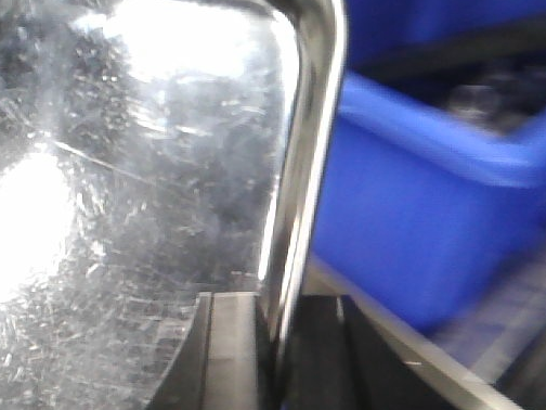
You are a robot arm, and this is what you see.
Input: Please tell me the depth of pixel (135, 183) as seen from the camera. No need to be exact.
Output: 14 centimetres.
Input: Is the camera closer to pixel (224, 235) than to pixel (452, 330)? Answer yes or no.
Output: Yes.
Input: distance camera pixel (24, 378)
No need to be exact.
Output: 15 centimetres.
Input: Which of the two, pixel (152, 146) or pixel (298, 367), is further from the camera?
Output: Pixel (152, 146).
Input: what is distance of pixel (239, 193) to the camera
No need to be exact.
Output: 14 centimetres.
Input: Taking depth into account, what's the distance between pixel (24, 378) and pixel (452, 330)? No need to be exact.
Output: 33 centimetres.
